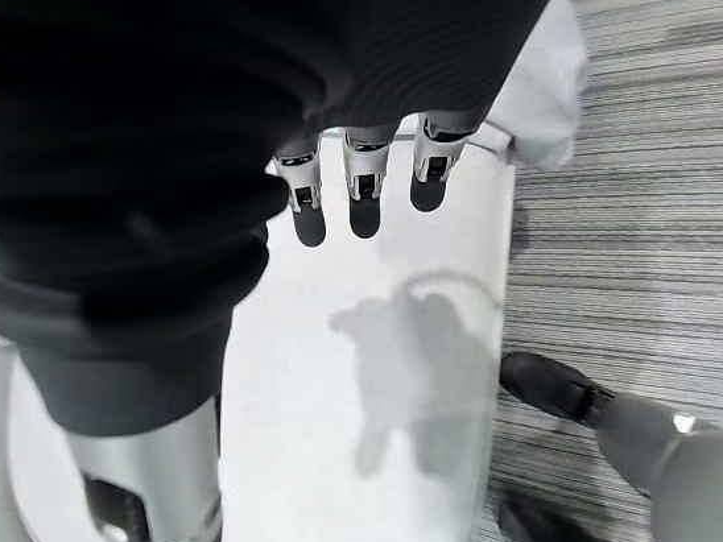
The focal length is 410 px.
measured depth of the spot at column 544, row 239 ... 666 mm
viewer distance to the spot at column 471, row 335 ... 289 mm
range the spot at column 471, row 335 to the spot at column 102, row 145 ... 273 mm
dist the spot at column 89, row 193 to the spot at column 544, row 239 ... 695 mm
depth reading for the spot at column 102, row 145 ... 42 mm
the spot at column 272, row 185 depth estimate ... 66 mm
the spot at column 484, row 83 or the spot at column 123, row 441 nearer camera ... the spot at column 123, row 441
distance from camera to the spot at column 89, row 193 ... 43 mm
